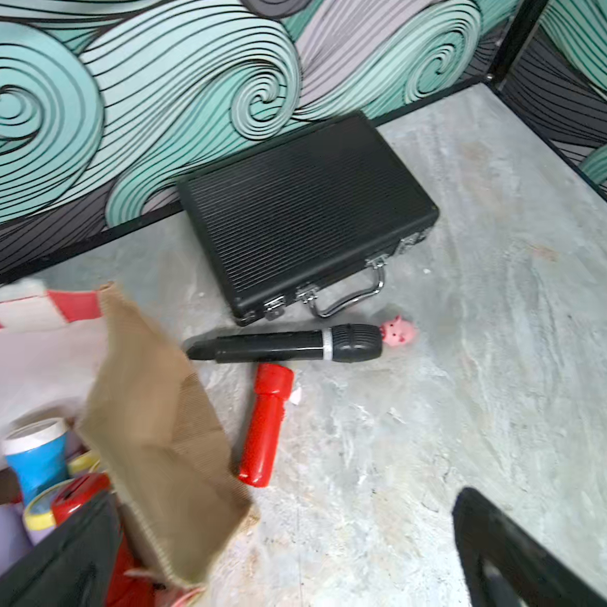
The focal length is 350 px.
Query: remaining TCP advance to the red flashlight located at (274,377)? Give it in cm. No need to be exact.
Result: ~25 centimeters
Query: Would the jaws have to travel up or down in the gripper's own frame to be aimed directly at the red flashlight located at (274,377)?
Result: down
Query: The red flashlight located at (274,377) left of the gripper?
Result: yes
